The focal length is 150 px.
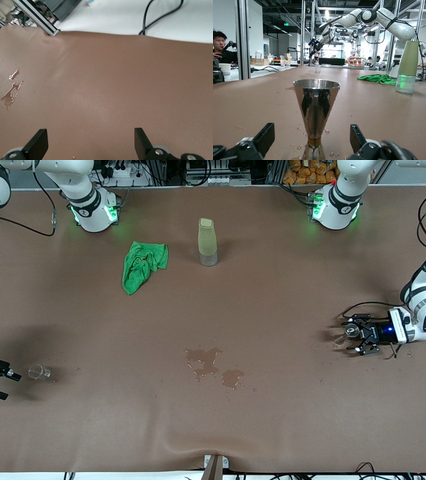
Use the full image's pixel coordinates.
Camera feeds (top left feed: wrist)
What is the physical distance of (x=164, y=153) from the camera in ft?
0.344

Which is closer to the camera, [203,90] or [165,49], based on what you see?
[203,90]

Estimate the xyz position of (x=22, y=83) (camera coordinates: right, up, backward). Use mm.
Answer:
(-359, -16, -616)

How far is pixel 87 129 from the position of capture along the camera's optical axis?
341 millimetres

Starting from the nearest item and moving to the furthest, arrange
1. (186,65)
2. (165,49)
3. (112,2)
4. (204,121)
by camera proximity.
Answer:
(204,121), (186,65), (165,49), (112,2)

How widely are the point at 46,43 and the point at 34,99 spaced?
1.036ft

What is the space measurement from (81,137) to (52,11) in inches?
25.47

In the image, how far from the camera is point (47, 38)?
721 millimetres

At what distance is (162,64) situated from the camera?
32.6 centimetres

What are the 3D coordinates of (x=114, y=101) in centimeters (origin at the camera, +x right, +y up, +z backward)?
(1.8, -4.9, -34.2)

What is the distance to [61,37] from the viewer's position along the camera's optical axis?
64.7 centimetres

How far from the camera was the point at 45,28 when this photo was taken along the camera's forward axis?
671 millimetres

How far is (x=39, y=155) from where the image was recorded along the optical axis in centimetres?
12.9

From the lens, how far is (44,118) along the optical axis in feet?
1.428

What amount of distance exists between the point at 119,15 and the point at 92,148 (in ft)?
1.428

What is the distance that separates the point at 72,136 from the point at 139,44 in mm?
284

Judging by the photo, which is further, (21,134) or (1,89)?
(1,89)
